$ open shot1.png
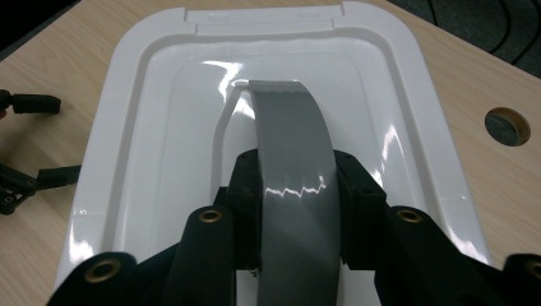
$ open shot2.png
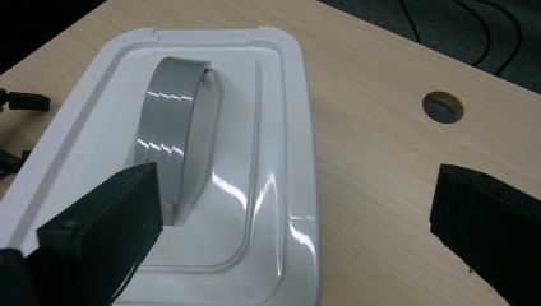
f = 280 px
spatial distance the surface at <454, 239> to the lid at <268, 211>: 9 cm.
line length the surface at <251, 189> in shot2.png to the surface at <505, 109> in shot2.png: 37 cm.
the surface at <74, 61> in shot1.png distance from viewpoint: 35 cm.
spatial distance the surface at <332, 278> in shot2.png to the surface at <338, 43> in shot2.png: 31 cm.
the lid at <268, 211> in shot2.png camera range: 15 cm.
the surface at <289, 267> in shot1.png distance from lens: 7 cm.
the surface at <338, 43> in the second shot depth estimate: 40 cm.
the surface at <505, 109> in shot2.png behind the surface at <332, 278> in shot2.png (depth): 7 cm.
